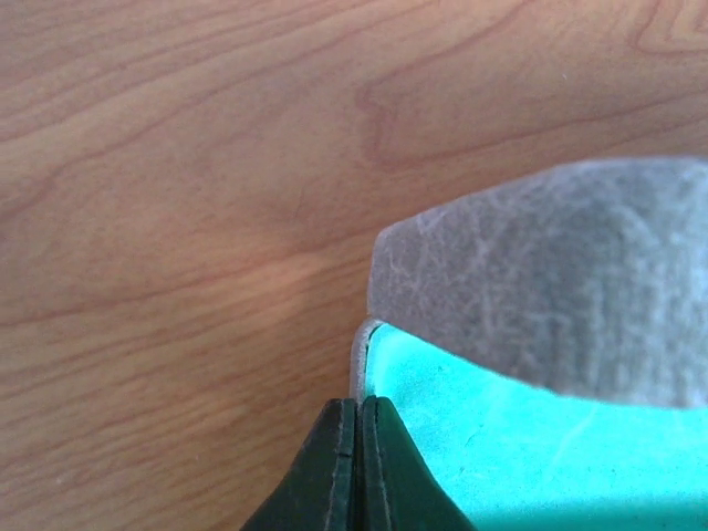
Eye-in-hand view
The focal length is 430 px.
I need to know which is nearer the camera, the point at (382, 478) or the point at (591, 120).
a: the point at (591, 120) b: the point at (382, 478)
b
Camera-to-point at (572, 479) range?
a: 19.2 cm b: 11.0 cm
b
Give me the depth of the point at (441, 115).
a: 5.2 cm b: 11.4 cm
b
Distance of the point at (349, 209) from the lens?
a: 18.5 cm b: 10.6 cm
b
Please give distance of the point at (349, 209) from the point at (591, 120).
a: 7.7 cm b: 11.8 cm
a
So how far is the point at (349, 208) from the point at (572, 479)?
a: 17.9 cm b: 9.0 cm c: 4.5 cm
b
For the log: distance between the point at (441, 115) and the point at (382, 478)?
a: 20.7 cm b: 9.0 cm c: 13.6 cm
b
Depth reading at the point at (134, 290)?
a: 9.5 cm b: 15.5 cm c: 25.3 cm d: 5.8 cm
a
